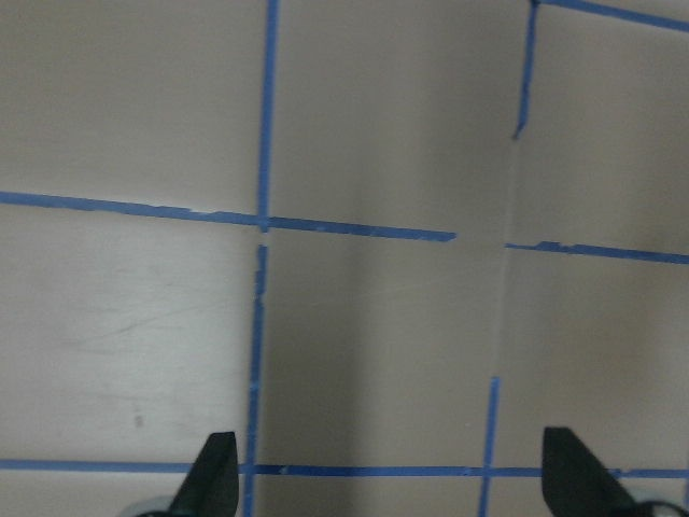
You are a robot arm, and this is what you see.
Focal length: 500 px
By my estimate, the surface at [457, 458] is 51.2 cm from the camera.
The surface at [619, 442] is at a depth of 54.0 cm.
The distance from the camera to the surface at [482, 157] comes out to 48.6 cm.
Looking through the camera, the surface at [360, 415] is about 49.1 cm away.
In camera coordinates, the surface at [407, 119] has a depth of 47.0 cm.
